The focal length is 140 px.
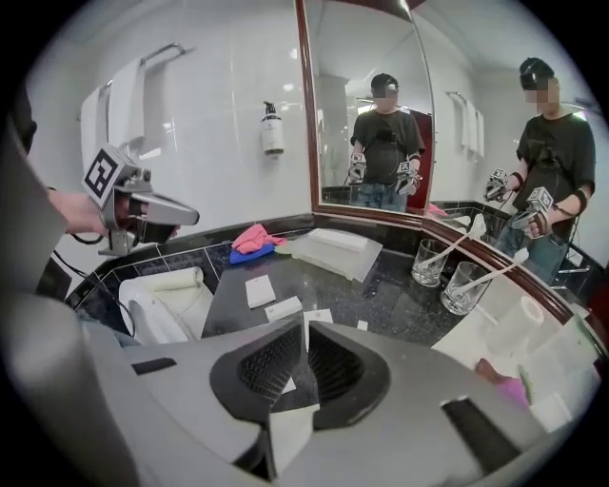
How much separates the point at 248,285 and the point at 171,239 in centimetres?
45.8

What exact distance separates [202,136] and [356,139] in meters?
0.504

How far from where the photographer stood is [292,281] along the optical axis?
367mm

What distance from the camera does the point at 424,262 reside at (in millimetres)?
305

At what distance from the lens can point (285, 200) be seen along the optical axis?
525mm

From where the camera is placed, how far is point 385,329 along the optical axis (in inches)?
8.77

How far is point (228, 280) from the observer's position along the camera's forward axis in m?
0.384

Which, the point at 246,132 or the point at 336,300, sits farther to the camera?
the point at 246,132

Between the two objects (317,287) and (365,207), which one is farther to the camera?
(365,207)

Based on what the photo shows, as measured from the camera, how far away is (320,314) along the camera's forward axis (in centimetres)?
25.5

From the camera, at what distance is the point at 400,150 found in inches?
12.21

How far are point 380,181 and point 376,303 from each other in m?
0.344

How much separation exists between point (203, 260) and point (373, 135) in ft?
2.562

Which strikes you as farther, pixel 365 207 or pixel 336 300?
pixel 365 207

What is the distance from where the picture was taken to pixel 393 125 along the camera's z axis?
0.935ft

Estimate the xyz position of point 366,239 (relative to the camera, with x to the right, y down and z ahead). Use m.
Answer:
(0.195, -0.021, 0.441)

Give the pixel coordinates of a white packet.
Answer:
(284, 429)

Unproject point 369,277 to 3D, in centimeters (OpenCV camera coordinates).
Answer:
(16.6, 8.2, 35.2)
